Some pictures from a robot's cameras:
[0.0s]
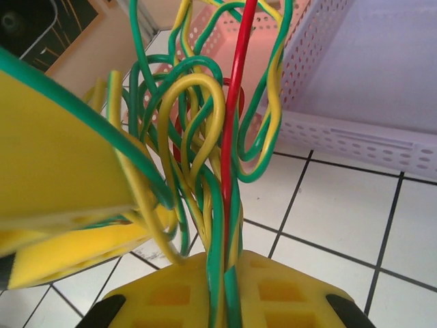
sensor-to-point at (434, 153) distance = 227 millimetres.
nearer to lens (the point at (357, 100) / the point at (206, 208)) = The point at (206, 208).
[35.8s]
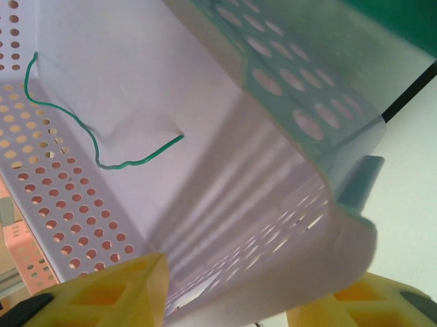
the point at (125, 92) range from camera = 222 millimetres.
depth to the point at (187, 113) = 183 millimetres.
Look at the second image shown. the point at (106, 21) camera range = 209 millimetres.
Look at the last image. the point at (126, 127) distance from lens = 236 millimetres.
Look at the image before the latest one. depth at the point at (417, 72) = 333 millimetres.
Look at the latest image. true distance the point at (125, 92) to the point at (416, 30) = 194 millimetres.
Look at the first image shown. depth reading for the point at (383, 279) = 244 millimetres.
